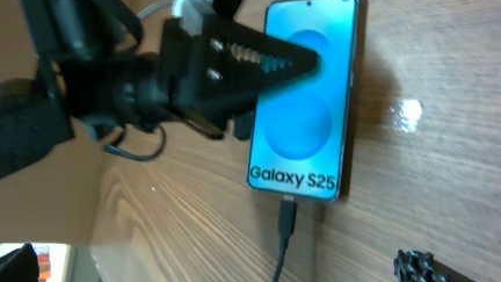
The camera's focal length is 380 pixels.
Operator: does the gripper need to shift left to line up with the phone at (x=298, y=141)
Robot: no
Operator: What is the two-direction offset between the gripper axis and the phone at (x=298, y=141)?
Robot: Move the gripper 5.6 cm right and 4.8 cm down.
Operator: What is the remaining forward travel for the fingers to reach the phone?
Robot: 17.0 cm ahead.
